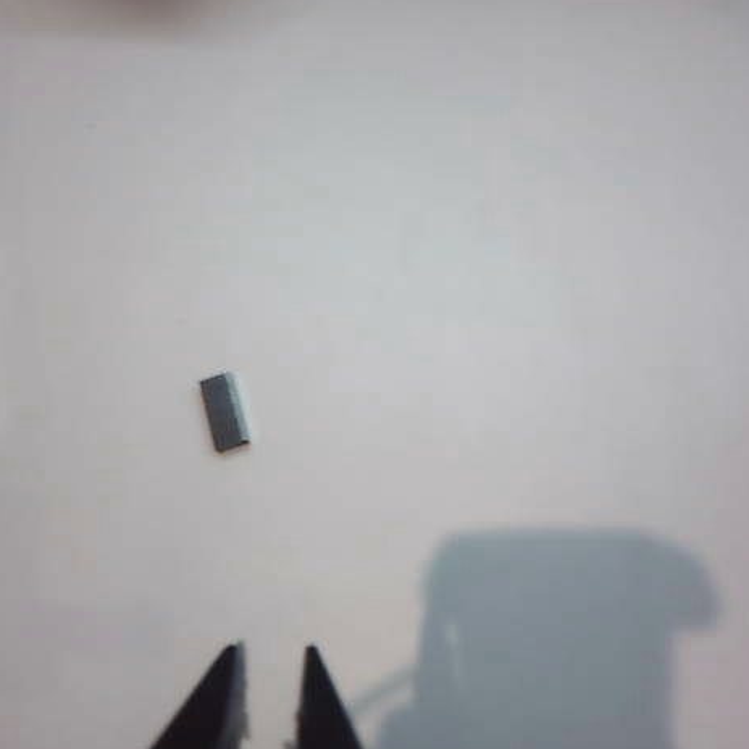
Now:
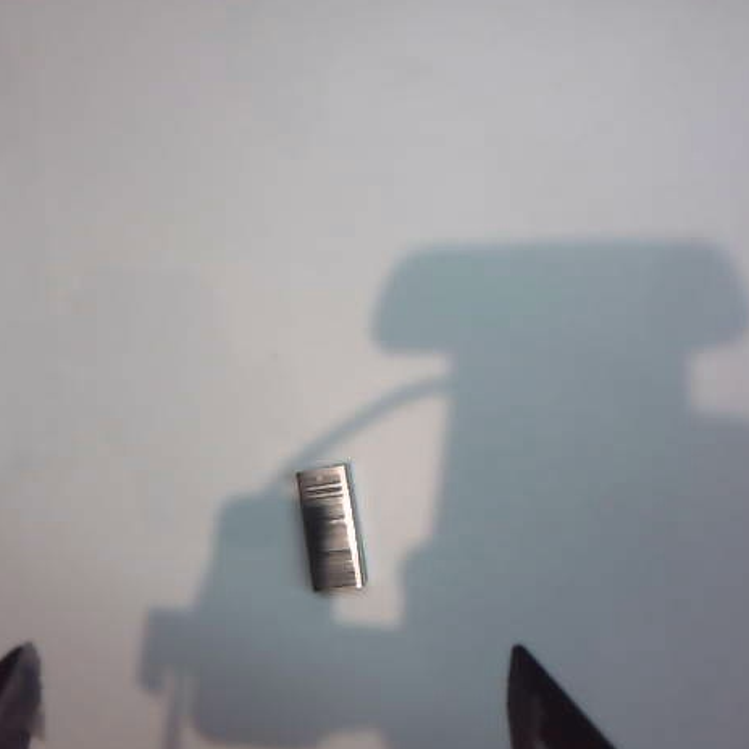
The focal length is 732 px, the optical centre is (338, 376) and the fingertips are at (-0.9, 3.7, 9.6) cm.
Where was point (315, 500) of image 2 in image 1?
[212, 395]
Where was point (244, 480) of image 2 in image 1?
[165, 392]
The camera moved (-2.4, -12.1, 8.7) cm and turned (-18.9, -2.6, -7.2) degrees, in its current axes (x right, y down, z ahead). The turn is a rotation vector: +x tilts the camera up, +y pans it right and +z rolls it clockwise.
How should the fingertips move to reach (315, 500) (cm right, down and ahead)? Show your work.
Same point in image 1: (212, 395)
Lens distortion: small
Without the rotation = (212, 395) rotated by (18.9, 2.6, 7.2) degrees = (255, 133)
Parallax in y = 133 - 500 = -367 px
Pixels from centre = 133 - 376 = -243 px
Depth = (focal length * move down - pixels from centre * move ahead) / parallax = (732 * (-12.1) - (-243) * 8.7) / (-367) = (-8857.2 - (-2114.1)) / (-367) = -6743.1 / (-367) = 18.4 cm
Right of the camera = (x - centre x) * depth / focal length = (315 - 338) * 18.4 / 732 = -0.6 cm
Down from the camera = (y - centre y) * depth / focal length = (500 - 376) * 18.4 / 732 = 3.1 cm
From the fingertips = (right, down, depth) - fingertips = (-0.6, 3.1, 18.4) - (-0.9, 3.7, 9.6) = (0.3, -0.6, 8.8) cm
If I closed now, would that point be between the fingertips? no
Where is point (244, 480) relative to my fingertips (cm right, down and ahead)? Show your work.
Same point in image 1: (165, 392)
Lens distortion: small
Without the rotation = (165, 392) rotated by (18.9, 2.6, 7.2) degrees = (207, 123)
Parallax in y = 123 - 480 = -357 px
Pixels from centre = 123 - 376 = -253 px
Depth = (focal length * move down - pixels from centre * move ahead) / parallax = (732 * (-12.1) - (-253) * 8.7) / (-357) = (-8857.2 - (-2201.1)) / (-357) = -6656.1 / (-357) = 18.6 cm
Right of the camera = (x - centre x) * depth / focal length = (244 - 338) * 18.6 / 732 = -2.4 cm
Down from the camera = (y - centre y) * depth / focal length = (480 - 376) * 18.6 / 732 = 2.6 cm
From the fingertips = (right, down, depth) - fingertips = (-2.4, 2.6, 18.6) - (-0.9, 3.7, 9.6) = (-1.5, -1.1, 9.0) cm
If I closed now, would that point be between the fingertips? no
